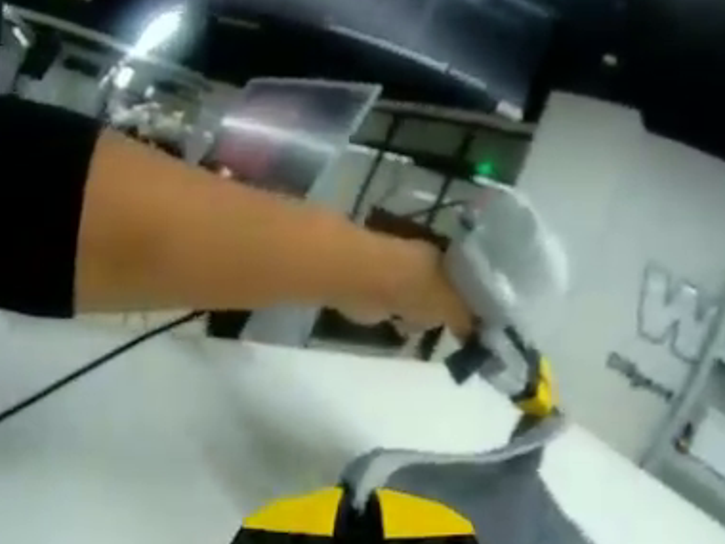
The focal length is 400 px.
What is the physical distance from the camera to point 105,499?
0.185 m

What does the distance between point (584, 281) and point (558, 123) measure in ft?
3.848

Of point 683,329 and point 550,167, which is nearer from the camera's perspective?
point 683,329

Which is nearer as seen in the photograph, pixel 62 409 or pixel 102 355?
pixel 62 409

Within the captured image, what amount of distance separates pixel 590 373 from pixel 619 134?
1.676 meters

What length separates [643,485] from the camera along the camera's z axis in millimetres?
645

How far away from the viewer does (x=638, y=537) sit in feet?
1.325

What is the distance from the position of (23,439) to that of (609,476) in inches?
35.80

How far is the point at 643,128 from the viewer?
2.260m

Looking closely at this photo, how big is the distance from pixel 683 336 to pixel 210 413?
269.2cm

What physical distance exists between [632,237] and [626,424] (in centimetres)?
120.7

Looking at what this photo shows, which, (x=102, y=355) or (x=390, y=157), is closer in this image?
(x=102, y=355)

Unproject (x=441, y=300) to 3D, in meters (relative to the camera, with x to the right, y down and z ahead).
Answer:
(0.066, 0.023, 0.333)

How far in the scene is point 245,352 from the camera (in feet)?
1.657

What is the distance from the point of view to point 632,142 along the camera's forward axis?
7.543 feet

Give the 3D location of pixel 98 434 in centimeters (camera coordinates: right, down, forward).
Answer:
(-19.6, 11.7, 23.5)

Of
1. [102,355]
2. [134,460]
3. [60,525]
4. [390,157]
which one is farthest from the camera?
[390,157]

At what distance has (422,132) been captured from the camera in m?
4.247

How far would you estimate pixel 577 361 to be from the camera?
234.4 cm

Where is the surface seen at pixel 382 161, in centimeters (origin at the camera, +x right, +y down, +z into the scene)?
(23.4, -126.1, 449.1)

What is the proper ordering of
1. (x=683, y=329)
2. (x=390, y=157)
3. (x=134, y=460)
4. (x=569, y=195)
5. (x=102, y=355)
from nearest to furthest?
(x=134, y=460)
(x=102, y=355)
(x=683, y=329)
(x=569, y=195)
(x=390, y=157)

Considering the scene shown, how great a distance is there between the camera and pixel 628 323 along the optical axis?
218.4 centimetres

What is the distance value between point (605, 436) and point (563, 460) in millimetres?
2026
